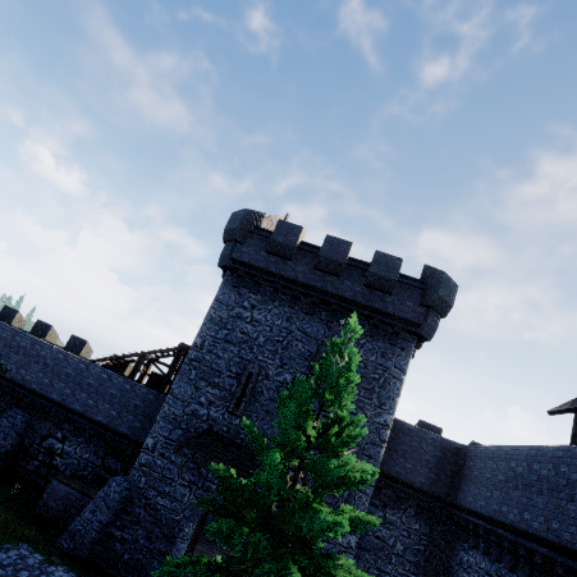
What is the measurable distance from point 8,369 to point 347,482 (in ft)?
71.0

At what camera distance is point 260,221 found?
21.6 m

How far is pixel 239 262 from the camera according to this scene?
2063cm

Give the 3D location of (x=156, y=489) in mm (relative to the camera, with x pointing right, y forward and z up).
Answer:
(-5695, 17487, -8641)

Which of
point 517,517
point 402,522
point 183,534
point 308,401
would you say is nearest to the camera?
point 308,401

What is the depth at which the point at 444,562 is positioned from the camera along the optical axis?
18.5 m

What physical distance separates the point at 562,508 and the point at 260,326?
41.7 feet

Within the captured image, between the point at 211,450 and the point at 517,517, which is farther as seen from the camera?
the point at 211,450

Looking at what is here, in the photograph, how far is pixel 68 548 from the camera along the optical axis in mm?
15981

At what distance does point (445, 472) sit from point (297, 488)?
1163 cm

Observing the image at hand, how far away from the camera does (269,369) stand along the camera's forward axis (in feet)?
62.9

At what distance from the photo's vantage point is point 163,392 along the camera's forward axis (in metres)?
22.9

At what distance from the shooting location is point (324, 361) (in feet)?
35.4

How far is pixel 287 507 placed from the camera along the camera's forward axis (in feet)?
31.2

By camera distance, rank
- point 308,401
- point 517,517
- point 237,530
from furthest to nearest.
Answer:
point 517,517
point 308,401
point 237,530

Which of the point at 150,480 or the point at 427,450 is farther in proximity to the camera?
the point at 427,450

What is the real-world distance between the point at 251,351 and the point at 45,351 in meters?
12.8

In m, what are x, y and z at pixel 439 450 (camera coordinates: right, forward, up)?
(7.09, 20.02, -7.69)

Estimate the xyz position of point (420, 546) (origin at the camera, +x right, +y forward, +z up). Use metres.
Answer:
(5.88, 19.11, -11.65)

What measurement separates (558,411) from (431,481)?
8229 mm

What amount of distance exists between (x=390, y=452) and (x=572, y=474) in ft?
30.4

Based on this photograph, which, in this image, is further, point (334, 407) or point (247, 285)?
point (247, 285)

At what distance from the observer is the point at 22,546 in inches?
572
